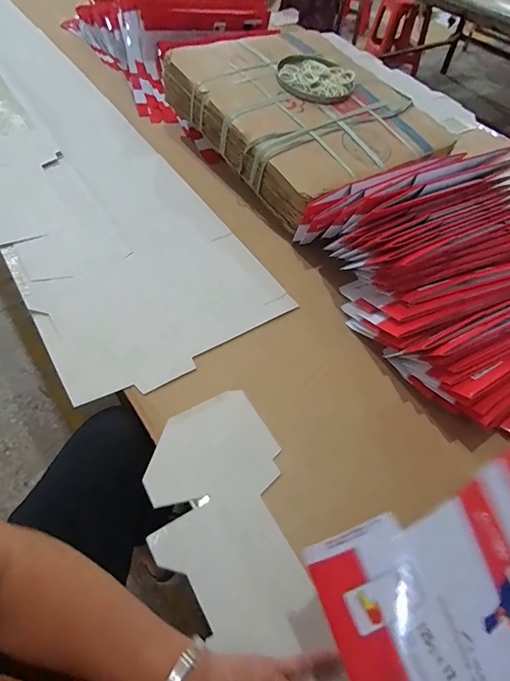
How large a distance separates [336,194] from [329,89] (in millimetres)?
298

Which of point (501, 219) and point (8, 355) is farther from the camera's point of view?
point (8, 355)

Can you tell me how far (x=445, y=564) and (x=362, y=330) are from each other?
35.1 centimetres

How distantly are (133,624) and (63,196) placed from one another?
73.0 cm

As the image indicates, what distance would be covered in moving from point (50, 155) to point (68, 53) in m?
0.64

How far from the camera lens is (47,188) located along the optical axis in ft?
2.54

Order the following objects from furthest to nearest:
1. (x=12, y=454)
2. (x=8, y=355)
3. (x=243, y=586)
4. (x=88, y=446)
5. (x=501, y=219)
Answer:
(x=8, y=355)
(x=12, y=454)
(x=501, y=219)
(x=88, y=446)
(x=243, y=586)

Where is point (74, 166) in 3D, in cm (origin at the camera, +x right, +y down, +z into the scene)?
(-37.5, -36.2, 82.4)

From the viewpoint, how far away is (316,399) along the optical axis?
669mm

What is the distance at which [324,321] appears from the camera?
680mm

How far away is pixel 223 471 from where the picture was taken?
507 mm

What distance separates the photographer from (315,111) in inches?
31.41

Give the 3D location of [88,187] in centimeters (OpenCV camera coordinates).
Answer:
(-33.5, -30.8, 79.7)

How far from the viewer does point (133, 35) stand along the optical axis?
101.7cm

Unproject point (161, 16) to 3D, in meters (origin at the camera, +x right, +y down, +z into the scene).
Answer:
(-0.228, -0.789, 0.968)

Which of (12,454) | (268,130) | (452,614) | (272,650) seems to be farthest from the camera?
(12,454)

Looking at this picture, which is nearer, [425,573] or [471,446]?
[425,573]

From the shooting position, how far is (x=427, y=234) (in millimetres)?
620

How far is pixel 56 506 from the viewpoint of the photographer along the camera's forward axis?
0.47 m

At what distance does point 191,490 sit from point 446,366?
0.36 m

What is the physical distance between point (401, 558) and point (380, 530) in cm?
2.7

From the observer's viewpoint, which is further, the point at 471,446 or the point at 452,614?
the point at 471,446

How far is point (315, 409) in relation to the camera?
667 mm
